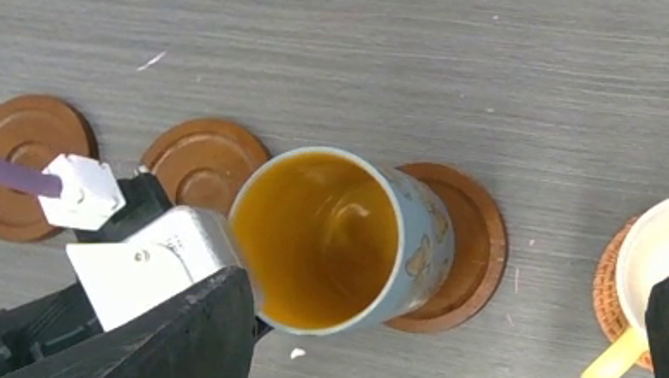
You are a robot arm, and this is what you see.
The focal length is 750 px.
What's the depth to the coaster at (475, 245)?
46.4 centimetres
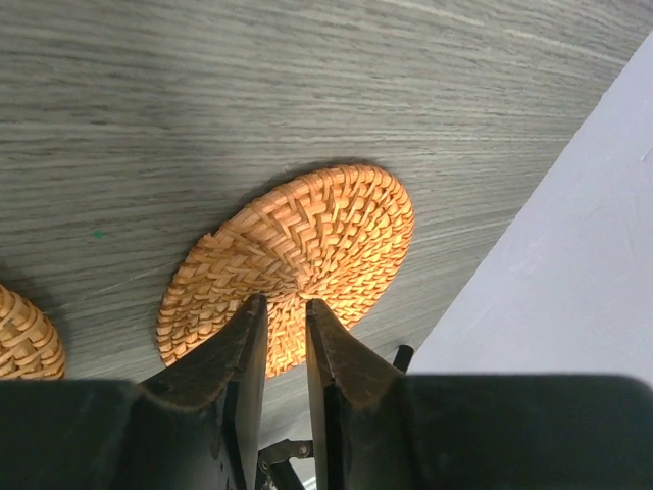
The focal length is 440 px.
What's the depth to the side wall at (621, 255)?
27.2 centimetres
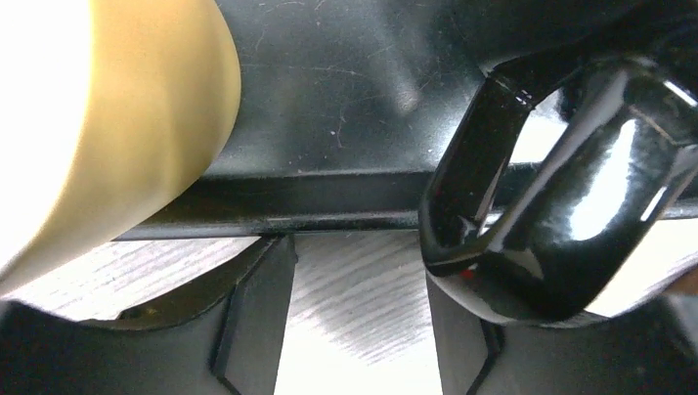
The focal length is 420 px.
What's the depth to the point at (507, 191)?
14.1 centimetres
